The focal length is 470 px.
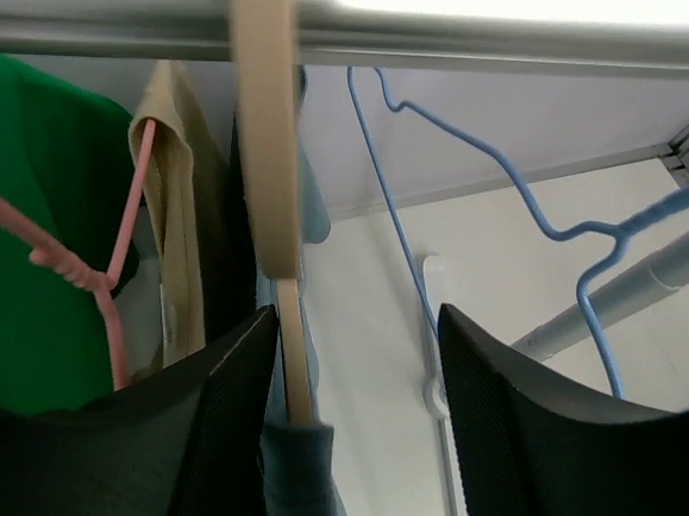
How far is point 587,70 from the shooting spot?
0.082 m

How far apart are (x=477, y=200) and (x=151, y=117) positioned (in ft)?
1.871

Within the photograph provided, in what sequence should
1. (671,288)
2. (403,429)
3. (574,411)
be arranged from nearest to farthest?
(574,411)
(671,288)
(403,429)

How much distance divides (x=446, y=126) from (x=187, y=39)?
0.512m

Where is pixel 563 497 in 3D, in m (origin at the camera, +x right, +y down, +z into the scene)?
(0.029, 0.032, 0.060)

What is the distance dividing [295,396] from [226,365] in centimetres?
3.8

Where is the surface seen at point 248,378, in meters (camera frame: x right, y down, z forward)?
(-0.023, 0.028, 0.110)

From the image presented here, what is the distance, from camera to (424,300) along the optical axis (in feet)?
1.977

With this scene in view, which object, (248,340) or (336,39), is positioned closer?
(336,39)

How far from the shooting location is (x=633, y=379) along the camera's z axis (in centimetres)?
60.7

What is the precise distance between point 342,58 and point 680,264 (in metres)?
0.206

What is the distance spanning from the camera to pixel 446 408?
1.768 feet

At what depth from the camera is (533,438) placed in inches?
2.56

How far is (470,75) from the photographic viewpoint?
1.635 feet

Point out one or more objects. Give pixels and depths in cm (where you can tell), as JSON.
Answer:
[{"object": "pale wooden hanger", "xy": [268, 148]}, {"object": "tan garment", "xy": [173, 207], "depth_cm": 23.9}, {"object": "pink hanger", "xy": [113, 266]}]

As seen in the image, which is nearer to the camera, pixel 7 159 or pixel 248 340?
pixel 248 340

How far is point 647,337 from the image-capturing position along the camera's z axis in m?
0.639

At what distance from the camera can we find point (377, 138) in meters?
0.546
